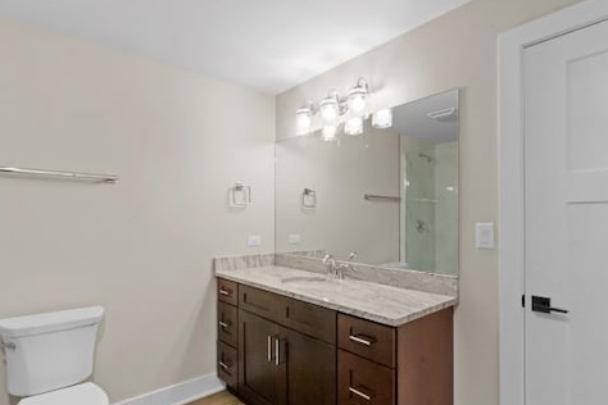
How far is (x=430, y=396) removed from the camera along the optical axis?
5.20 ft

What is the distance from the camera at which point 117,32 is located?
204 cm

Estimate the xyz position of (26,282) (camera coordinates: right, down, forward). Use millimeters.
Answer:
(-1504, 436, 1857)

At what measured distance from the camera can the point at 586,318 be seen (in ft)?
4.56

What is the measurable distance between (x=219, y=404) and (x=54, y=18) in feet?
8.30

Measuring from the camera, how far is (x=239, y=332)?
2.34m

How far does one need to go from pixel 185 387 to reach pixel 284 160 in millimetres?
1845

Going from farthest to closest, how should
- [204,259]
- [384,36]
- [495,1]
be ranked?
[204,259]
[384,36]
[495,1]

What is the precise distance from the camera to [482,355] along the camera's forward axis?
5.44ft

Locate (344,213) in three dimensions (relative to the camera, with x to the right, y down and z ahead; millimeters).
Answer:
(285, 82, 2512)

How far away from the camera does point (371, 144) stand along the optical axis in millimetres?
2330

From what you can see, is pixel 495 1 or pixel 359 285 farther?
pixel 359 285

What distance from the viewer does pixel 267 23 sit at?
1965 millimetres

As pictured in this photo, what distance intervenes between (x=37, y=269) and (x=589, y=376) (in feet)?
8.69

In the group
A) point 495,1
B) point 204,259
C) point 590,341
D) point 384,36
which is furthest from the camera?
point 204,259

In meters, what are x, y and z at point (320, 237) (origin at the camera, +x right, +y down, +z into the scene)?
(0.12, 0.27, 2.62)

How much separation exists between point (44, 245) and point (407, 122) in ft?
7.11

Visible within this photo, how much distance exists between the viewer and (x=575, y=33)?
146 cm

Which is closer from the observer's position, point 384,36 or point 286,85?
point 384,36

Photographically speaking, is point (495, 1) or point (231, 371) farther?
point (231, 371)

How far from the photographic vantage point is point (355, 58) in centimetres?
234

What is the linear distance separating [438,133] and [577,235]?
79cm

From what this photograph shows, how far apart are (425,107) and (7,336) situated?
2.42 meters
